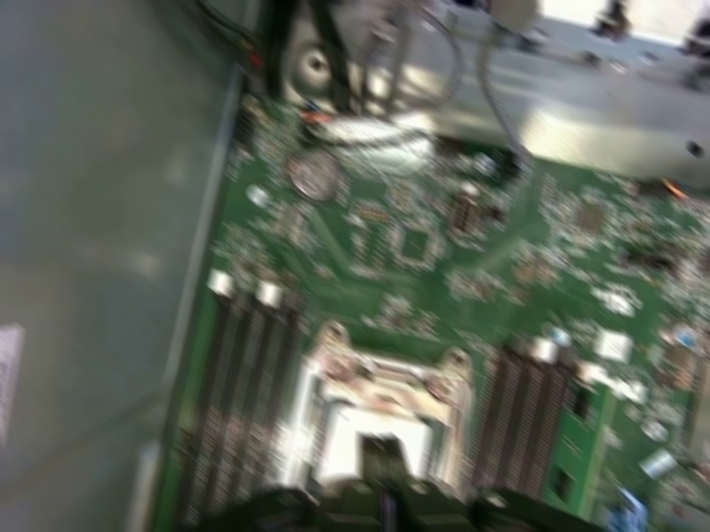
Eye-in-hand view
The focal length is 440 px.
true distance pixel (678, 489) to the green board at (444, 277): 141 millimeters.
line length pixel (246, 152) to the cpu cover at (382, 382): 118 millimeters.
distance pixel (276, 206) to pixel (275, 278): 32 millimeters.
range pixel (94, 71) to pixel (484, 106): 166 millimeters.
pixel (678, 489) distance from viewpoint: 194 millimeters.
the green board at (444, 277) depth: 195 millimeters.
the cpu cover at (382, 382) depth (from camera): 189 millimeters.
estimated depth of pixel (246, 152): 196 millimeters.
